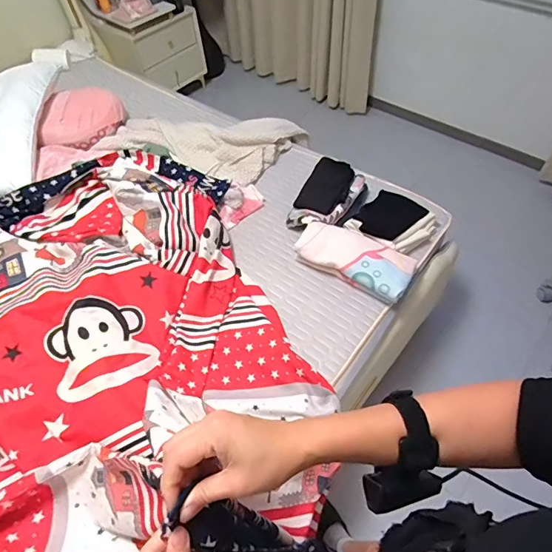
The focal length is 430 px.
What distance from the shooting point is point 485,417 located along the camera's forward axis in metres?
0.364

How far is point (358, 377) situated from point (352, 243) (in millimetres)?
371

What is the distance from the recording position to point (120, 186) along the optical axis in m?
1.240

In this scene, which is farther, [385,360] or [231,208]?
[231,208]

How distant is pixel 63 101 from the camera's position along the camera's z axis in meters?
1.504

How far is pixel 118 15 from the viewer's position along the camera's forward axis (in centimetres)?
208.5

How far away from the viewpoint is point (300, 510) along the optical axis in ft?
3.041

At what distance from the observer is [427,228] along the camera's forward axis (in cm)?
123.8

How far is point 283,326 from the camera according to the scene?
3.692 ft

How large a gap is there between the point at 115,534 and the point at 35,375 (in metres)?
0.406

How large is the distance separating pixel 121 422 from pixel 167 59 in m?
1.985

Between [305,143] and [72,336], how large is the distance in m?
1.047

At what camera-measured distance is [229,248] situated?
4.033ft

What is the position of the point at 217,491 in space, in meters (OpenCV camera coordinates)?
(-0.047, 0.174, 0.348)

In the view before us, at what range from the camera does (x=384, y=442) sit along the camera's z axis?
1.201ft

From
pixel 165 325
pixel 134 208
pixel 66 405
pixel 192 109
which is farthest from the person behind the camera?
pixel 192 109

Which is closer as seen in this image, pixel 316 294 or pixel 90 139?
pixel 316 294

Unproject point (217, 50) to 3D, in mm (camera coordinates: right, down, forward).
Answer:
(-349, -1346, 2610)

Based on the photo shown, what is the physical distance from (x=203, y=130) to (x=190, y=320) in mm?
738

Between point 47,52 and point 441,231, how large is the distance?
1781mm

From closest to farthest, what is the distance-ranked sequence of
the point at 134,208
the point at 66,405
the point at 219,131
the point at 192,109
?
1. the point at 66,405
2. the point at 134,208
3. the point at 219,131
4. the point at 192,109

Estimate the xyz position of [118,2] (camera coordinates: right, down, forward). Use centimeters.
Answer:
(-74.4, -129.7, 209.6)

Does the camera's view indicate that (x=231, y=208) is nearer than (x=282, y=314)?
No
